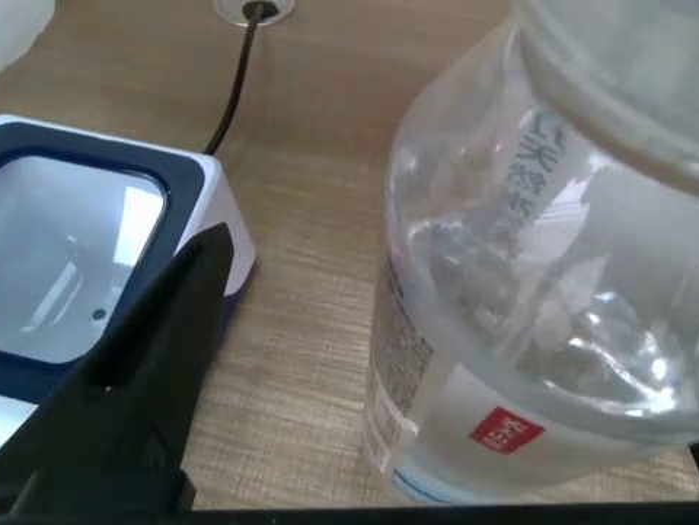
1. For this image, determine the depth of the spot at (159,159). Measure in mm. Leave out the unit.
186
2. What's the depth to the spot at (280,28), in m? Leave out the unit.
0.339
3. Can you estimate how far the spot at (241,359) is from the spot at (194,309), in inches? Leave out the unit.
4.6
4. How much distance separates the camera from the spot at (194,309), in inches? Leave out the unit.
4.0
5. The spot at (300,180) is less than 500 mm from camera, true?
yep
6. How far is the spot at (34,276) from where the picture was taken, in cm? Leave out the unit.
16.3
